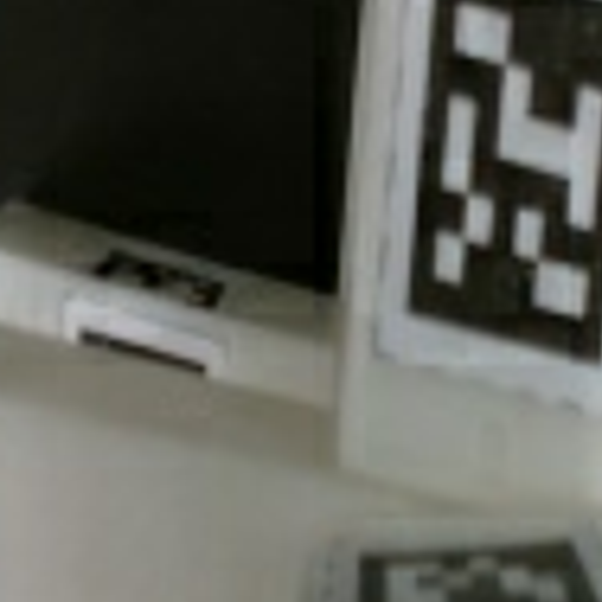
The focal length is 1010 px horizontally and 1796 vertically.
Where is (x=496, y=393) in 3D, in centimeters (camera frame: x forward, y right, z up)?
(10.1, 2.0, -0.5)

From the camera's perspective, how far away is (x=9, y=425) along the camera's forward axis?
3.97 inches

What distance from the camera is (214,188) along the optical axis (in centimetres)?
20.2

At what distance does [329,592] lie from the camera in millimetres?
80

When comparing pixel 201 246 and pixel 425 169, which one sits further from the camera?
pixel 201 246

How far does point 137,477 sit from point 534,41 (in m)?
0.046

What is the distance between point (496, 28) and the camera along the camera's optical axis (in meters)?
0.099

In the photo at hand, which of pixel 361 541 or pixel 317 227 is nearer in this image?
pixel 361 541

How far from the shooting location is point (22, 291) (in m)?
0.176

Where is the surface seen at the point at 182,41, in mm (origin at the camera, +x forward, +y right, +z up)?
(200, -22, 27)

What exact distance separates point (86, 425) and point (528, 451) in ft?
0.143

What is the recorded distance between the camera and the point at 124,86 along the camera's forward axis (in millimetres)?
201

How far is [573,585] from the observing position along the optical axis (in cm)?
7.7

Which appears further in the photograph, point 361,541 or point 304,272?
point 304,272

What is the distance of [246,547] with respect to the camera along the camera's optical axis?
0.331 feet

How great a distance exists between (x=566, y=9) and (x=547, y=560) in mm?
33

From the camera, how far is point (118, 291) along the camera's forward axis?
178 mm

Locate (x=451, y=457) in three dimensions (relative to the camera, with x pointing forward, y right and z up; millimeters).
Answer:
(101, 15, -9)

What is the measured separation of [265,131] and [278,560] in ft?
0.346

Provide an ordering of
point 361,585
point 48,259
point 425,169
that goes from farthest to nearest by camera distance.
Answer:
point 48,259 > point 425,169 > point 361,585

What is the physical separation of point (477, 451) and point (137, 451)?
34 mm

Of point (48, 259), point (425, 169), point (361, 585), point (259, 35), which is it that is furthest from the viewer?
point (259, 35)

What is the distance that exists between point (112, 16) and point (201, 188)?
24 mm
